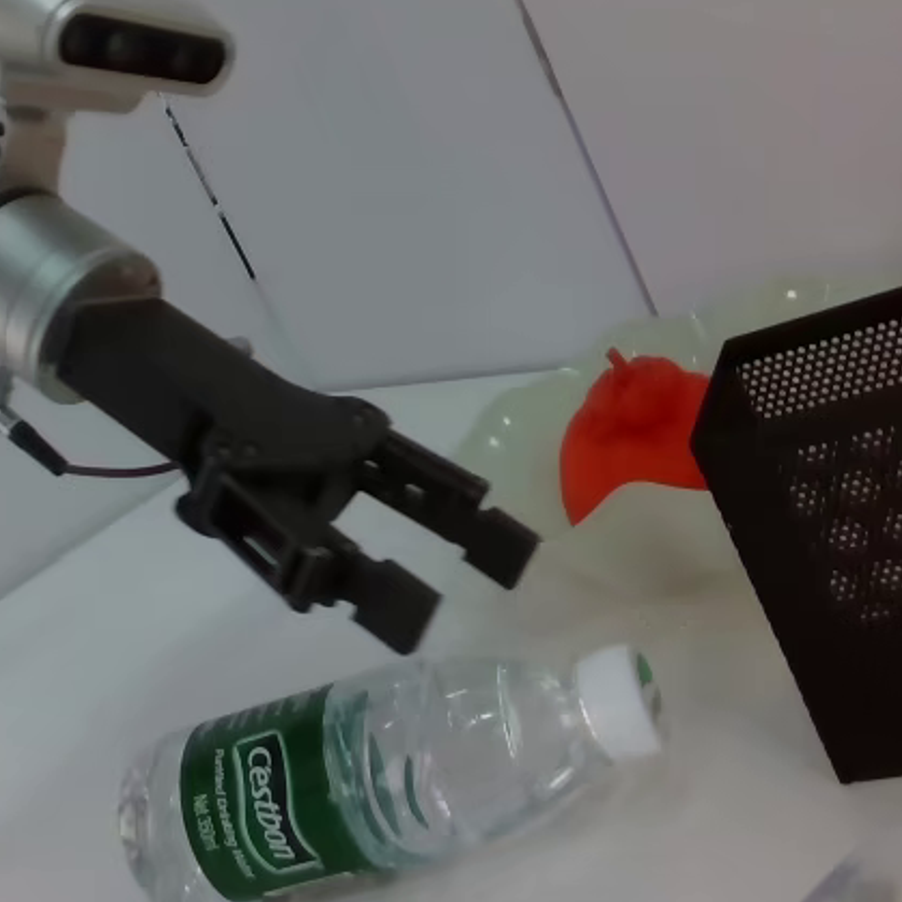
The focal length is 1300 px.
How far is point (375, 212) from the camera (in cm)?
89.8
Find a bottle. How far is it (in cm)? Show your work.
Location: (390, 769)
Edge pixels: (125, 850), (657, 690)
Size in pixels = sqrt((657 - 125)**2 + (850 - 690)**2) = 556 px
Actual size ~ 18.4 cm
Depth = focal length * actual size / size in pixels = 1300 * 18.4 / 556 = 43.0 cm
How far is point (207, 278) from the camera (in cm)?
105.7
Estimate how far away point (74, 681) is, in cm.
73.1
